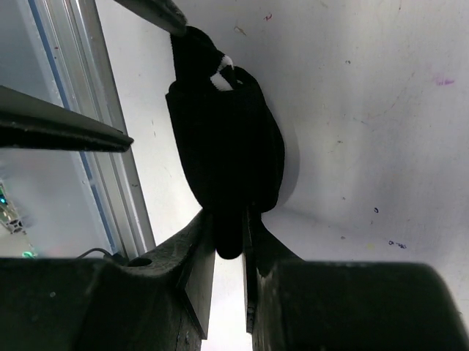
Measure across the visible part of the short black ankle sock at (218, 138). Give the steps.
Actual size ≈ 4.3 cm
Edges: (179, 155), (273, 116)
Size in pixels = sqrt((273 - 179)^2 + (155 - 116)^2) = 102 px
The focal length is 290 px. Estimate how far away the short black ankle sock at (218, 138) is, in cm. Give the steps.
Depth = focal length * actual size / size in pixels = 290 * 4.3 / 102 = 12.2 cm
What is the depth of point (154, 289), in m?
0.050
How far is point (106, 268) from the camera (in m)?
0.040
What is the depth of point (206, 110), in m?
0.109
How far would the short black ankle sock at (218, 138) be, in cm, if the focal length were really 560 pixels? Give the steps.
Depth = focal length * actual size / size in pixels = 560 * 4.3 / 102 = 23.6 cm
